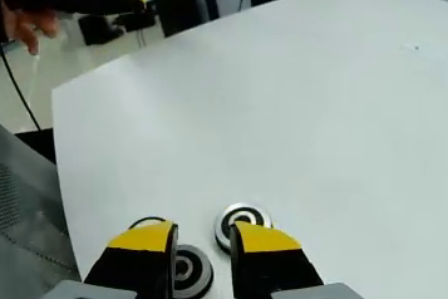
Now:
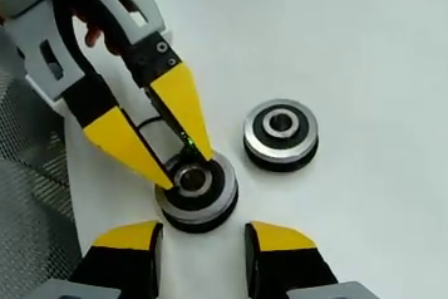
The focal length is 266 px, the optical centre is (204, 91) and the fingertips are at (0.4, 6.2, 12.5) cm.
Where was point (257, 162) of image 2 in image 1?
[227, 251]
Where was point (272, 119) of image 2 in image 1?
[236, 219]
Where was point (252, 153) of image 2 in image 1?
[222, 246]
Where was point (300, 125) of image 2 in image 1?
[257, 222]
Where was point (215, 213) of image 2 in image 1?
[196, 290]
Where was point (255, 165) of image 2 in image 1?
[225, 253]
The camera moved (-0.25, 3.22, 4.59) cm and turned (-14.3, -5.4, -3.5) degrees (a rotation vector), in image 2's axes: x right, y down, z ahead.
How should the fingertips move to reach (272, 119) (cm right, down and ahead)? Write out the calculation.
Same point in image 1: (236, 219)
Lens distortion: too large to triangulate
Estimated depth ≈ 14.4 cm
Right of the camera = (x - centre x) × depth / focal length = (272 - 204) × 14.4 / 266 = 3.7 cm
Down from the camera = (y - centre y) × depth / focal length = (119 - 91) × 14.4 / 266 = 1.5 cm
From the fingertips = (right, down, depth) - fingertips = (3.7, 1.5, 14.4) - (0.4, 6.2, 12.5) = (3.3, -4.7, 1.9) cm
Between the fingers? no
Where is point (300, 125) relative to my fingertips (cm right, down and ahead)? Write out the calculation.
Same point in image 1: (257, 222)
Lens distortion: significant, but it mostly cancels in the depth
With the camera's turn undone = (257, 222) rotated by (14.3, 5.4, 3.5) degrees = (272, 152)
Parallax in x = 272 - 300 = -28 px
Pixels from centre = 272 - 204 = 68 px
Depth = (focal length × move right - pixels from centre × move ahead) / parallax = (266 × (-0.25) - 68 × 4.59) / (-28) = (-66.5 - 312.12) / (-28) = -378.62 / (-28) = 13.5 cm
Right of the camera ≈ 5.2 cm
Down from the camera ≈ 1.8 cm
From the fingertips = (right, down, depth) - fingertips = (5.2, 1.8, 13.5) - (0.4, 6.2, 12.5) = (4.8, -4.4, 1.0) cm
Between the fingers? no
